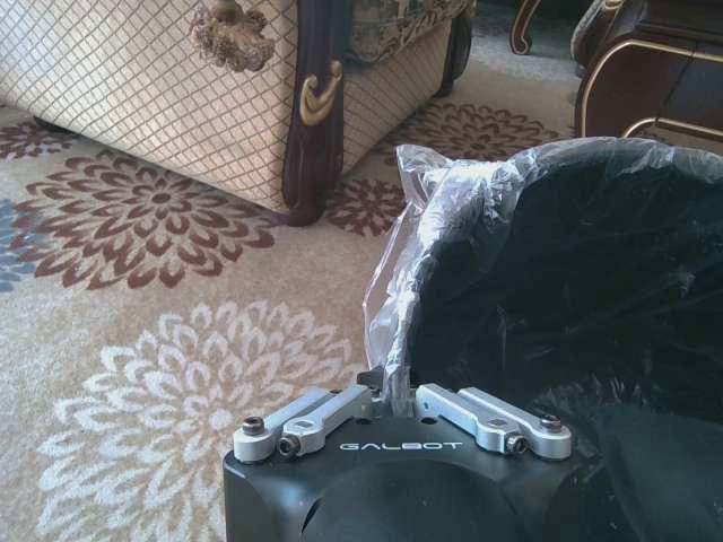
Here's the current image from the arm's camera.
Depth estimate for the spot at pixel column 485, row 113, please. 54.8 inches
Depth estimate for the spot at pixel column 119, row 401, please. 24.6 inches
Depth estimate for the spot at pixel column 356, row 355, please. 27.7 inches
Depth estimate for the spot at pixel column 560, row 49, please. 75.5 inches
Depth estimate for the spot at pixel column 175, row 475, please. 21.9 inches
